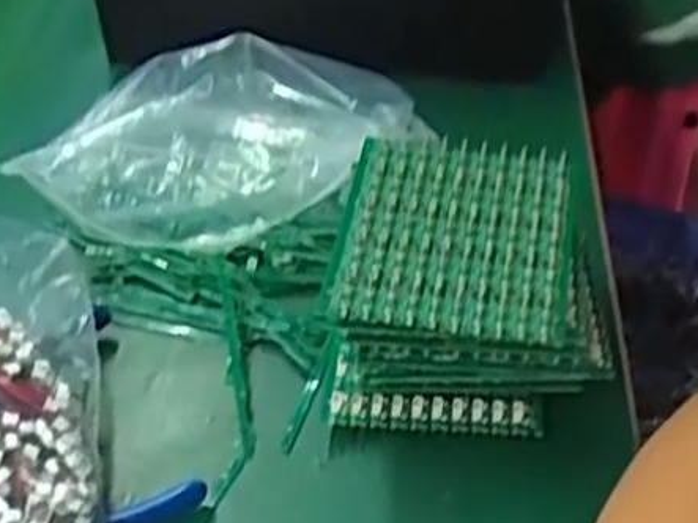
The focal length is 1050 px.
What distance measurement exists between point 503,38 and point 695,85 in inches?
26.04

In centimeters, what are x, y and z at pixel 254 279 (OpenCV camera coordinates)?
(-4.0, 0.8, 45.5)

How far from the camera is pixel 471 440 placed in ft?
1.265

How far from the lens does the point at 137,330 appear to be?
0.444 m

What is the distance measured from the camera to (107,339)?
444mm

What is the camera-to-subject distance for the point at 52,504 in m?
0.342

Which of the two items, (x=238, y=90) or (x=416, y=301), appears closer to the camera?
(x=416, y=301)

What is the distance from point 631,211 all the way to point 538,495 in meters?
0.731

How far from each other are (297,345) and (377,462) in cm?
6.5

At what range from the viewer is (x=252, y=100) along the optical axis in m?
0.489

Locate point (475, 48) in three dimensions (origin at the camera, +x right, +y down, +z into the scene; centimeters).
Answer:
(8.9, -15.0, 74.1)

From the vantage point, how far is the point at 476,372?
1.238 ft

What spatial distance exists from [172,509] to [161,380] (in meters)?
0.071

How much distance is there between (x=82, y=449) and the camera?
35.5 cm

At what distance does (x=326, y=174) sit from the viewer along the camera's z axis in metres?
0.455

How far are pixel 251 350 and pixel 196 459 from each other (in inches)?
2.22

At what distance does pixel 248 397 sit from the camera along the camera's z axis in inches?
16.03

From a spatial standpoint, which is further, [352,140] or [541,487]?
[352,140]

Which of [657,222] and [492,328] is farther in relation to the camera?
[657,222]

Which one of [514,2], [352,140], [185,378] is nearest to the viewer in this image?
[185,378]

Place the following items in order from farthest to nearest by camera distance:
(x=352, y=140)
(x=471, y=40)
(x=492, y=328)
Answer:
(x=471, y=40) → (x=352, y=140) → (x=492, y=328)

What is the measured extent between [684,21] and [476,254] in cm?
89.9

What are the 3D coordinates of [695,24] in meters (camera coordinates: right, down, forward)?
(0.400, -0.275, 1.191)
